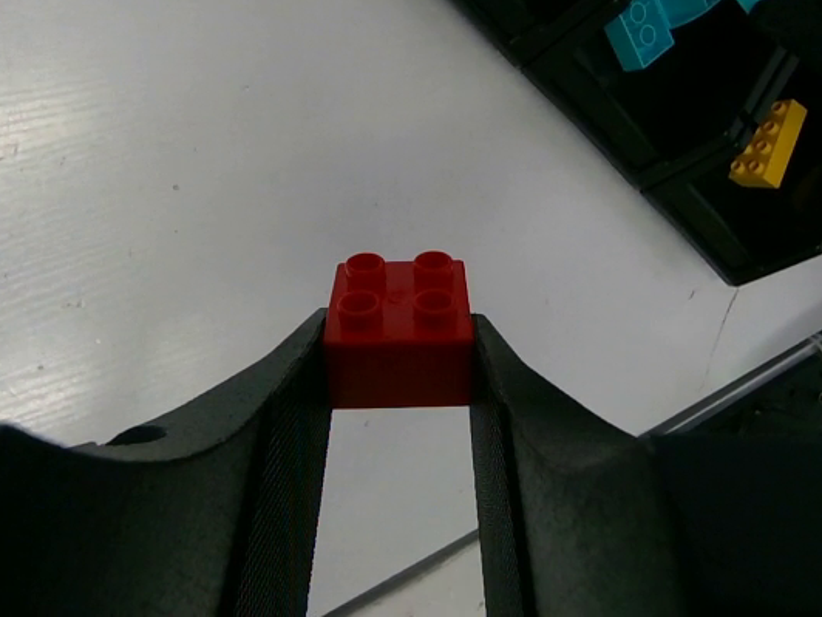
What's the grasp width for the red two-by-two brick @ (399, 323)? Round it. Tell me briefly.
=> Maybe 0.03 metres.
I'm wondering how far the black divided tray @ (669, 122) is from the red two-by-two brick @ (399, 323). Round it. Tell me briefly.
=> 0.33 metres
Quick one: depth of the black divided tray @ (669, 122)? Round it. Tell me briefly.
=> 0.40 metres or so.
